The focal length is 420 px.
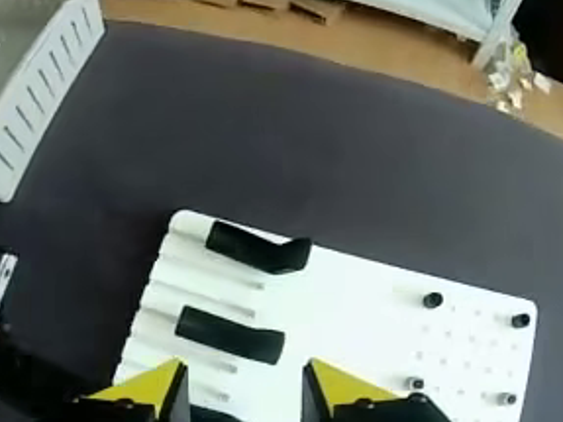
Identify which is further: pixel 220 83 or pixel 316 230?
pixel 220 83

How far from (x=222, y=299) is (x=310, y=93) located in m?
0.194

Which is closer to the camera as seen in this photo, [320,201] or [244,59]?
[320,201]

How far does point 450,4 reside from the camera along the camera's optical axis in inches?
50.35

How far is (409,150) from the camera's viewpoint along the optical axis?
339mm

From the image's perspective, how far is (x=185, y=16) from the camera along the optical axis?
139.0 cm

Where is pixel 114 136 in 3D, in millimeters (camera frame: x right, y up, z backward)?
(-143, 65, -334)

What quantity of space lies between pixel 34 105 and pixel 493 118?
16.58 inches

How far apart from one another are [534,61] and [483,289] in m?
1.475

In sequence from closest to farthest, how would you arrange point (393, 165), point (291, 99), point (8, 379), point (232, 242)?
point (8, 379), point (232, 242), point (393, 165), point (291, 99)

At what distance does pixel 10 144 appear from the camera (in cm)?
28.7

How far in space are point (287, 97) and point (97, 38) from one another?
0.213 metres

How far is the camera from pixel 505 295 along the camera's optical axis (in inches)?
11.33

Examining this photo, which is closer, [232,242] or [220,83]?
[232,242]

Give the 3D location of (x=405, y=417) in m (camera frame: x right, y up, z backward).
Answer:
(0.028, -0.045, -0.080)

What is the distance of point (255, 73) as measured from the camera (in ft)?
1.198

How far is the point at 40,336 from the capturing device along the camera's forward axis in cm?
26.5

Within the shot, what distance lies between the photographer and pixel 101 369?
26.0 cm

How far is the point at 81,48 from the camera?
35.4 centimetres

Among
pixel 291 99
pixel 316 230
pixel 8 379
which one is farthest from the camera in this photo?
pixel 291 99

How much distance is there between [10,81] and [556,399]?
502 millimetres

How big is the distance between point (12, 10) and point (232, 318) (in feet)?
1.395

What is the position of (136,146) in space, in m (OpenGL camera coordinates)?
(-0.121, 0.055, -0.331)
